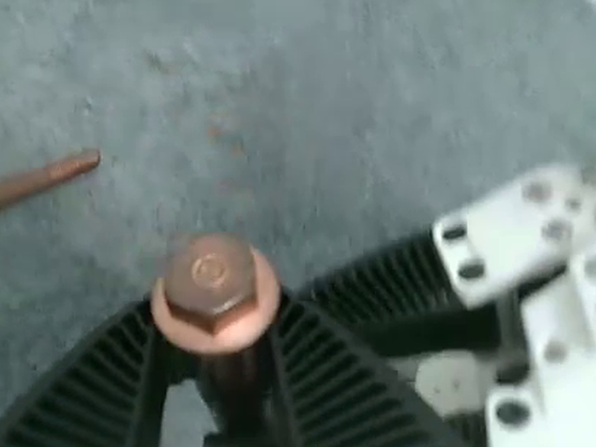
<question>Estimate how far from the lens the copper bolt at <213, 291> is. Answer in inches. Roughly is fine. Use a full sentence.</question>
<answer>From the viewpoint of this photo, the copper bolt at <213, 291> is 4 inches away.</answer>
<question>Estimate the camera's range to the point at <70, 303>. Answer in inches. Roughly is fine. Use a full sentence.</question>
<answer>The point at <70, 303> appears at a camera distance of 10 inches.</answer>
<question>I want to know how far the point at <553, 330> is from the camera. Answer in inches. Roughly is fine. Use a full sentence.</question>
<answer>The range from the camera to the point at <553, 330> is 5 inches.</answer>
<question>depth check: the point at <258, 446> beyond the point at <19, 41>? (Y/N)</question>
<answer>N.</answer>
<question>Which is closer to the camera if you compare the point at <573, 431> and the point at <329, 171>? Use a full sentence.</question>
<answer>From the camera's viewpoint, the closer of the point at <573, 431> and the point at <329, 171> is the point at <573, 431>.</answer>
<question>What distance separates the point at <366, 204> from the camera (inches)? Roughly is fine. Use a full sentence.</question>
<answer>The point at <366, 204> sits 14 inches from the camera.</answer>
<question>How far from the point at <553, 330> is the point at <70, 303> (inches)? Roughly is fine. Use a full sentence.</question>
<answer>The distance separating the point at <70, 303> and the point at <553, 330> is roughly 8 inches.</answer>
